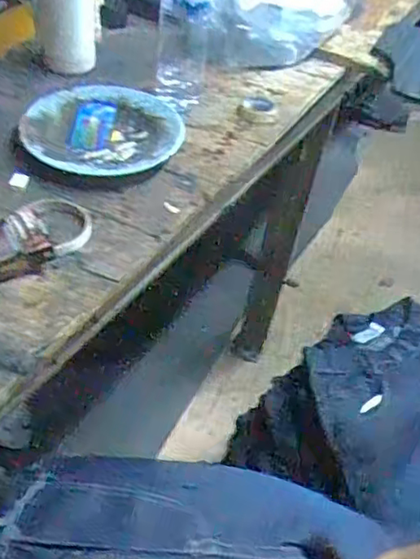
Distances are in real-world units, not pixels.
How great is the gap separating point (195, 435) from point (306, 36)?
0.932 metres

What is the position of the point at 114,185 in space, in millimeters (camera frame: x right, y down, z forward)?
(-111, -109, 710)

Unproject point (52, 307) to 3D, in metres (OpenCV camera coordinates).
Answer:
(-0.148, 0.026, 0.567)

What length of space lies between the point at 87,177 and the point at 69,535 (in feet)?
1.437

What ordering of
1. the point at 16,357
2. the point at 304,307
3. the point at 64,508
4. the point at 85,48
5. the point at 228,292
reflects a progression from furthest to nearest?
1. the point at 304,307
2. the point at 228,292
3. the point at 85,48
4. the point at 16,357
5. the point at 64,508

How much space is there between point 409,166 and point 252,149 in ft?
3.845

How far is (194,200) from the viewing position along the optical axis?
2.321 ft

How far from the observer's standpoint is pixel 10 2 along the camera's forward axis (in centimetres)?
89.9

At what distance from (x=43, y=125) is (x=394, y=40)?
65.2 centimetres

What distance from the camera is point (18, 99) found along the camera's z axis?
2.721 ft

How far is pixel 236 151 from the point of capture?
0.803 m

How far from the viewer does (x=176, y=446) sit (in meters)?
1.454

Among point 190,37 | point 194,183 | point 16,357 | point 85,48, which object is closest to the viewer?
point 16,357

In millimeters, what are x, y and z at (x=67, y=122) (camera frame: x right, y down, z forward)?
(-178, -195, 763)

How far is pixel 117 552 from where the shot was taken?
0.360 meters

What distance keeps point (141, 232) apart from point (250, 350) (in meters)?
0.980

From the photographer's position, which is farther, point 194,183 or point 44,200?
point 194,183

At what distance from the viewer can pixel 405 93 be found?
1198 mm

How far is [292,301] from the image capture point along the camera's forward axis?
5.971ft

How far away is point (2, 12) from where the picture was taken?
90.3 centimetres

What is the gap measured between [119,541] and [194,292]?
1.175m

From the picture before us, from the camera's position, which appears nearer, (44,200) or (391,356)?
(44,200)

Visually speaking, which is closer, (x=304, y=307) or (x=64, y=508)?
(x=64, y=508)
